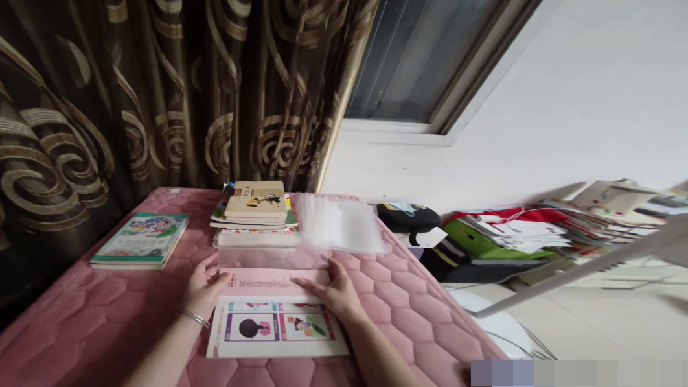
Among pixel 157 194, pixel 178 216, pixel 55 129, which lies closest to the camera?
pixel 55 129

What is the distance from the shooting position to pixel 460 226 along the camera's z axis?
4.741 feet

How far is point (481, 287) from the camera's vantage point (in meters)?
1.424

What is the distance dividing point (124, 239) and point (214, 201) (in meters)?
0.307

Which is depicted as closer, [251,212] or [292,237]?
[251,212]

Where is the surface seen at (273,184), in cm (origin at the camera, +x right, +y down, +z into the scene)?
(-20.3, -3.8, 58.6)

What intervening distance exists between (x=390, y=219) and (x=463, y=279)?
74.9 cm

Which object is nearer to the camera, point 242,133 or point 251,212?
point 251,212

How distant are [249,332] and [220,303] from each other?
0.079 metres

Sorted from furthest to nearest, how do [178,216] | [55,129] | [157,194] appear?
1. [157,194]
2. [178,216]
3. [55,129]

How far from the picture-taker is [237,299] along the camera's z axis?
1.033 ft

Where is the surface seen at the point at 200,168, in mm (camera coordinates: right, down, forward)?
(-512, -134, 639)

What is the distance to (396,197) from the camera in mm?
1245

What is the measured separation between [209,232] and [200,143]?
0.413 m

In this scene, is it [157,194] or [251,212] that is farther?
[157,194]

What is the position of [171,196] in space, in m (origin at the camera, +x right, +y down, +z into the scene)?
(-0.591, 0.005, 0.566)

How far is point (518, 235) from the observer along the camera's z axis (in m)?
1.392

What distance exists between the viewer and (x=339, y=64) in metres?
0.587

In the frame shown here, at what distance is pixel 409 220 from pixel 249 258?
822 millimetres

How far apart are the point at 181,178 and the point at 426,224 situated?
1.119m

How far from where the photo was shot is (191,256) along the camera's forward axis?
14.81 inches

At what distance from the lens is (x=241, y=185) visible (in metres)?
0.553

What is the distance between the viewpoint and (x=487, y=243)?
1368 mm
